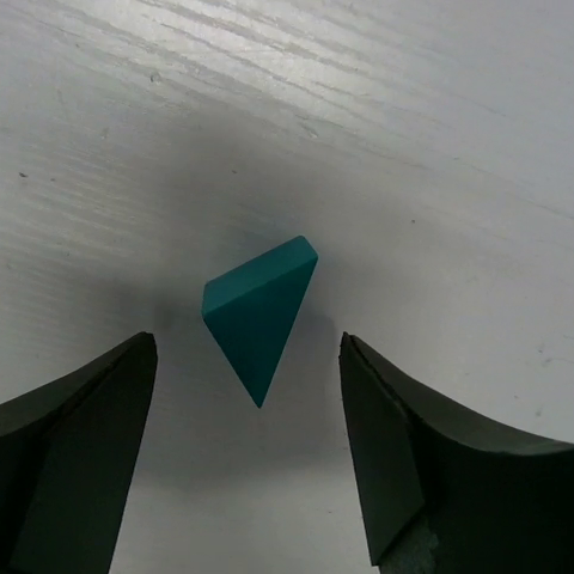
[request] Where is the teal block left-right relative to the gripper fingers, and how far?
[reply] 0.2 cm to the right
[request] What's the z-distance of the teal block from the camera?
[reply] 13.2 cm
